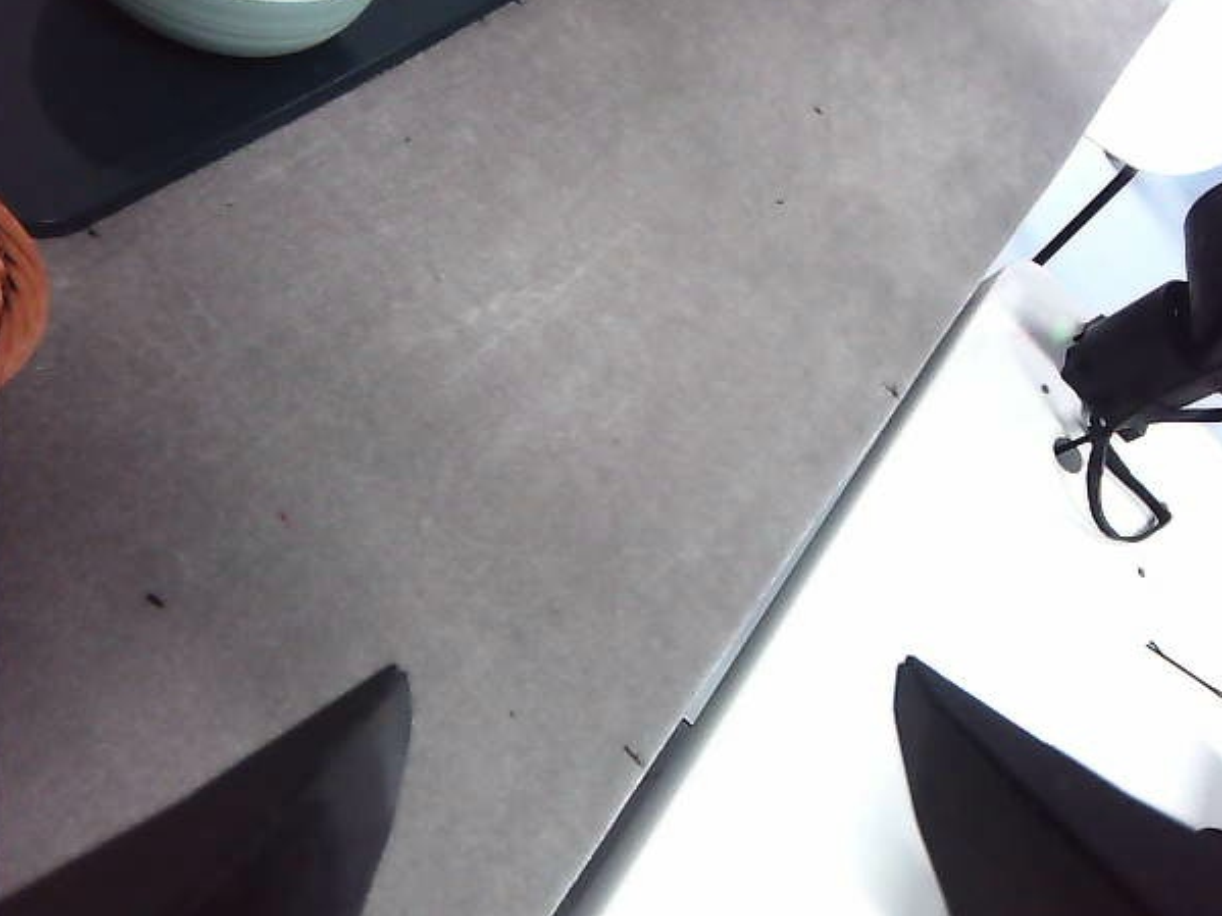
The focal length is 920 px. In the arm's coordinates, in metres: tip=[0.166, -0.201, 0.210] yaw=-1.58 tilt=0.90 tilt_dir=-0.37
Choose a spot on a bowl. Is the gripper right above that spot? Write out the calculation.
Bowl: pixel (207, 15)
Spot straight below the gripper: (408, 825)
Error right in the image ≈ -0.098 m
Error up in the image ≈ 0.227 m
Image right, in the arm's axes = (cos(yaw), sin(yaw)) = (cos(-1.58), sin(-1.58)) = (-0.009, -1.000)
Image up, in the arm's axes = (-sin(yaw), cos(yaw)) = (1.000, -0.009)
Move = error right × image right + error up × image up = -0.098 × (-0.009, -1.000) + 0.227 × (1.000, -0.009) = (0.228, 0.096) m
Goal = tip + move = (0.166, -0.201) + (0.228, 0.096) = (0.394, -0.105) m
Distance to move = √(0.228² + 0.096²) = 0.247 m
Lined up (within 0.02 m)? 0.247 ≥ 0.02, so no
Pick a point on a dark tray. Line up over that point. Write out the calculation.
Dark tray: pixel (103, 111)
Spot straight below the gripper: (408, 825)
Error right in the image ≈ -0.128 m
Error up in the image ≈ 0.217 m
Image right, in the arm's axes = (cos(yaw), sin(yaw)) = (cos(-1.58), sin(-1.58)) = (-0.009, -1.000)
Image up, in the arm's axes = (-sin(yaw), cos(yaw)) = (1.000, -0.009)
Move = error right × image right + error up × image up = -0.128 × (-0.009, -1.000) + 0.217 × (1.000, -0.009) = (0.218, 0.126) m
Goal = tip + move = (0.166, -0.201) + (0.218, 0.126) = (0.384, -0.075) m
Distance to move = √(0.218² + 0.126²) = 0.252 m
Lined up to begin with (within 0.02 m)? 0.252 ≥ 0.02, so no
